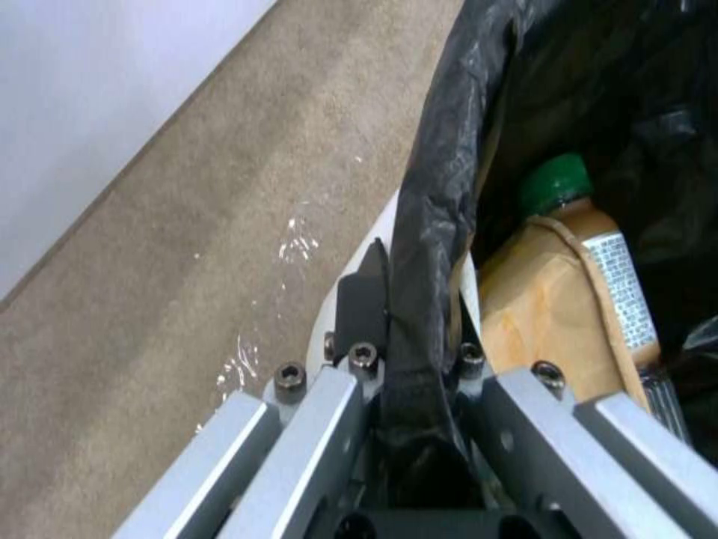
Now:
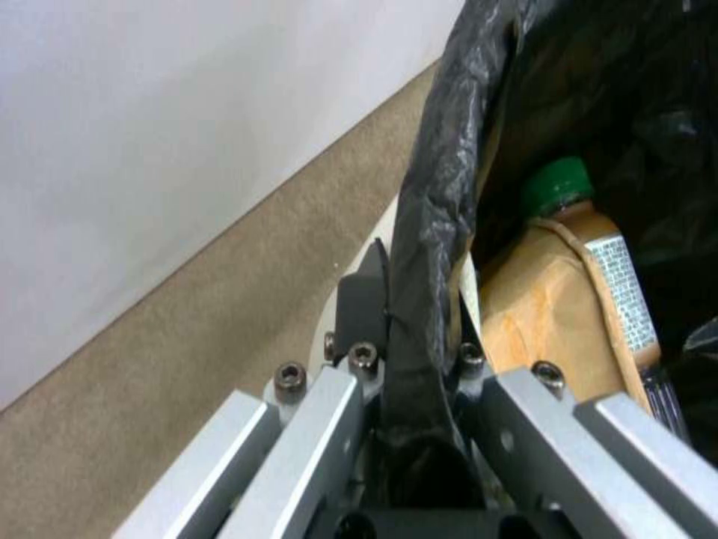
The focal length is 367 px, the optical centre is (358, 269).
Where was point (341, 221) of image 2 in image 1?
[198, 203]
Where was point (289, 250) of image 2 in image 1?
[134, 257]
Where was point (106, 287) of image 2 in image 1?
out of view
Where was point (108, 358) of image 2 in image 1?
out of view
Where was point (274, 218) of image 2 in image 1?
[111, 226]
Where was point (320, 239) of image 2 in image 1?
[173, 231]
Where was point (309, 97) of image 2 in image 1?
[85, 65]
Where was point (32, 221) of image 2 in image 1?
out of view
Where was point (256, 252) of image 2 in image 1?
[92, 273]
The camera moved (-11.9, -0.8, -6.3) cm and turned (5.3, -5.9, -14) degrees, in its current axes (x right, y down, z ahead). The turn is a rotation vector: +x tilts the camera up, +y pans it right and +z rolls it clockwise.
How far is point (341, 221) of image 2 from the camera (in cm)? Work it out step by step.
Match in image 1: (198, 203)
Lens distortion: small, but non-square pixels can throw off triangulation
Estimated depth ~ 57.3 cm
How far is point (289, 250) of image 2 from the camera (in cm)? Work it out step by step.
Match in image 1: (134, 257)
Lens distortion: small
Corrected for the turn = (134, 257) rotated by (-5.3, 5.9, 14) degrees = (188, 244)
Disparity in x = 188 - 289 = -101 px
Pixels from centre = 188 - 358 = -170 px
Depth = (focal length * move right - pixels from centre * move ahead) / disparity = (367 * (-11.9) - (-170) * (-6.3)) / (-101) = (-4367.3 - 1071) / (-101) = -5438.3 / (-101) = 53.8 cm
